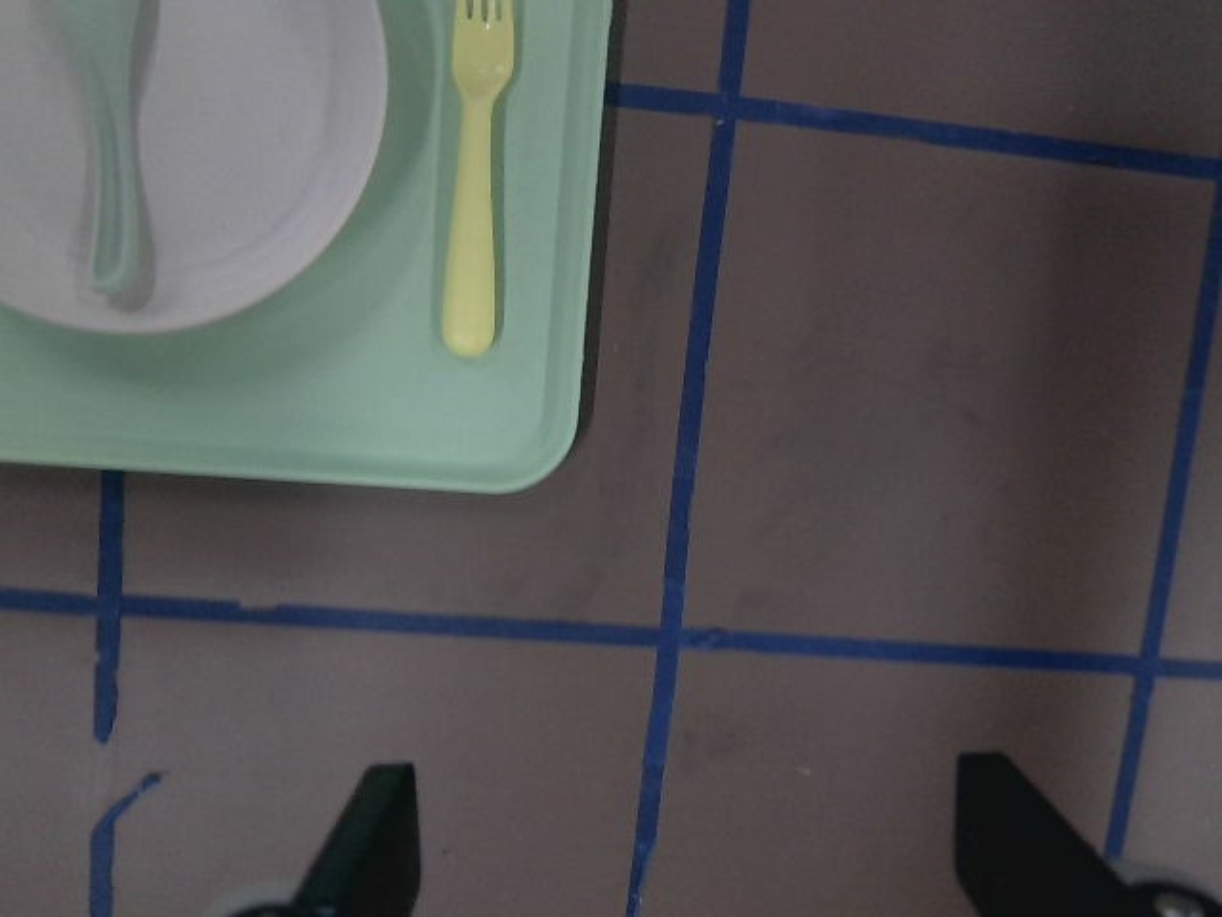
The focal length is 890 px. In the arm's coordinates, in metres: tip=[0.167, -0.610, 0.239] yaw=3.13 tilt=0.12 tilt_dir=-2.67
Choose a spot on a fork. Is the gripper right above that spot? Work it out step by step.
Fork: at (482, 65)
Where the gripper would land: (592, 564)
Error right in the image ≈ -0.042 m
Error up in the image ≈ 0.211 m
Image right, in the arm's axes = (cos(yaw), sin(yaw)) = (cos(3.13), sin(3.13)) = (-1.000, 0.012)
Image up, in the arm's axes = (-sin(yaw), cos(yaw)) = (-0.012, -1.000)
Move = error right * image right + error up * image up = -0.042 * (-1.000, 0.012) + 0.211 * (-0.012, -1.000) = (0.039, -0.212) m
New position = tip + move = (0.167, -0.610) + (0.039, -0.212) = (0.206, -0.822) m
Length of the move = sqrt(0.039^2 + (-0.212)^2) = 0.216 m
Lined up (within 0.02 m)? 0.216 >= 0.02, so no
